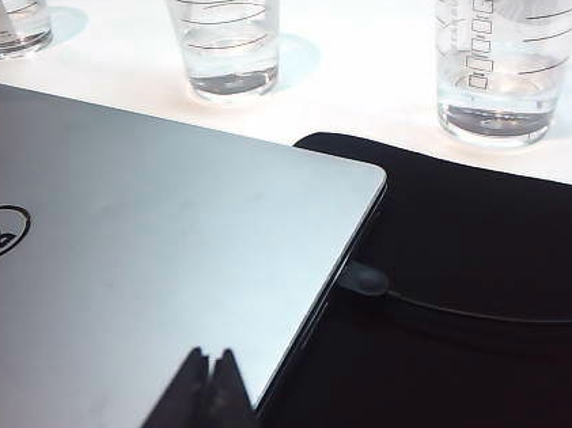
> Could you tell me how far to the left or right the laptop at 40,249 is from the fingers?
Approximately 101 millimeters to the left.
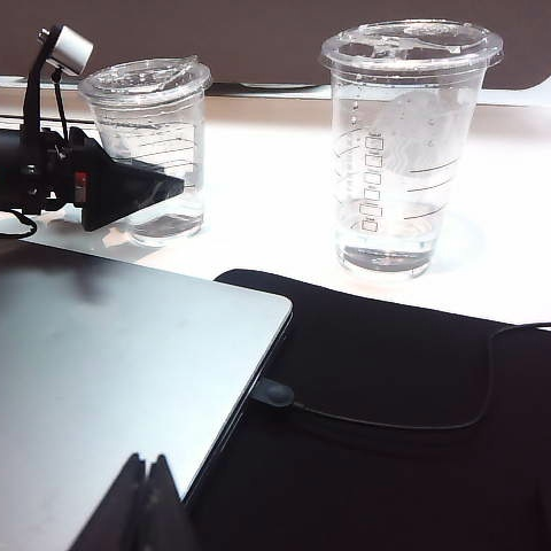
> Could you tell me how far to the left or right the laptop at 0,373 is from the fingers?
Approximately 101 millimeters to the left.
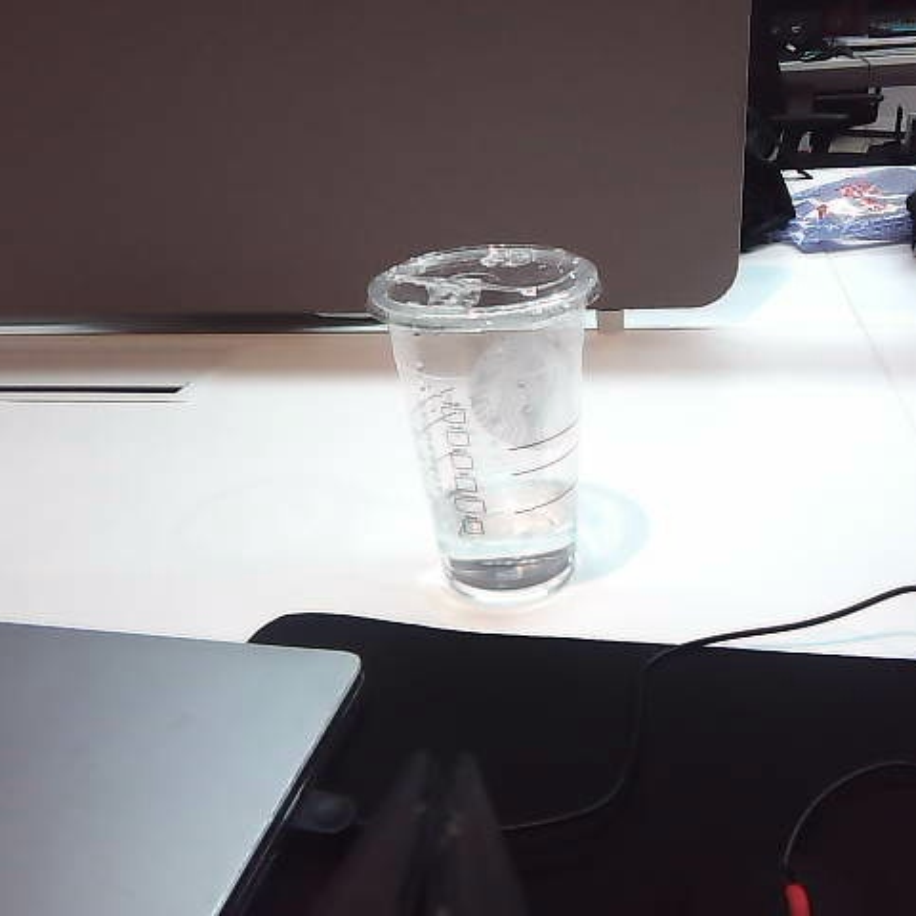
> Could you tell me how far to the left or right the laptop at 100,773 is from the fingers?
Approximately 137 millimeters to the left.
